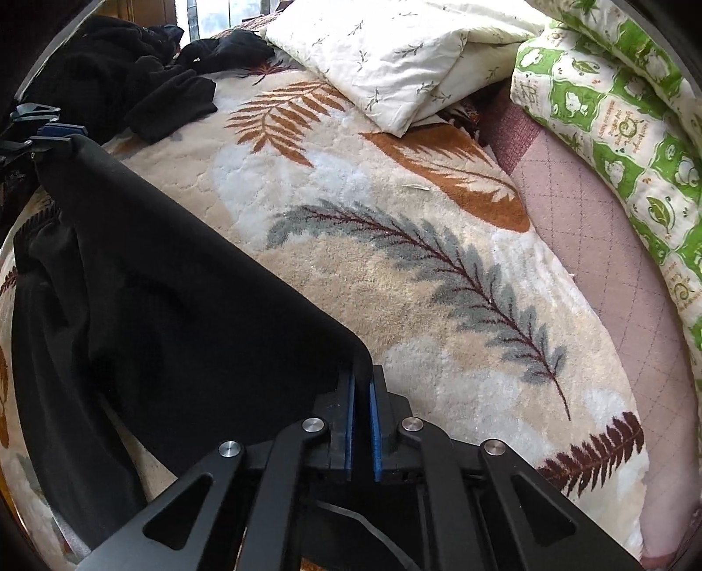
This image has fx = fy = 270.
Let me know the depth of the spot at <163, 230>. Roughly 12.6 cm from the viewpoint.
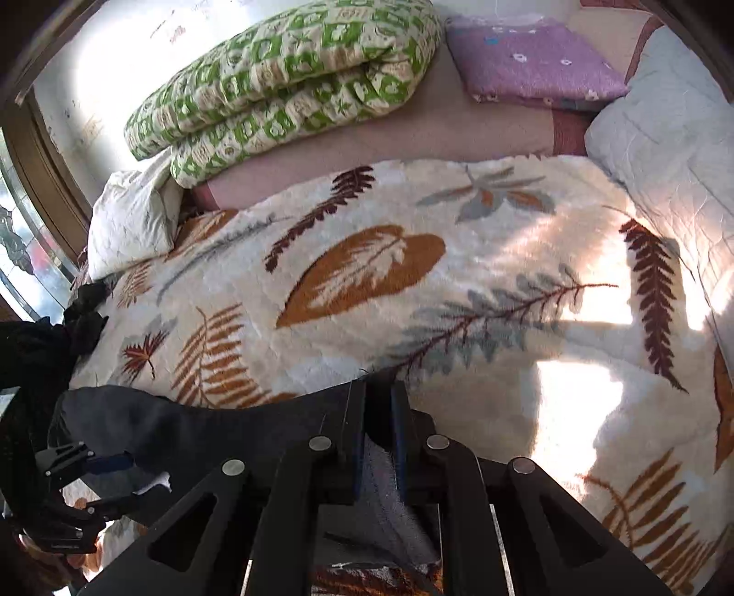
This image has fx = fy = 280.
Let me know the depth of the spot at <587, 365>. Roughly 15.2 cm from the viewpoint.
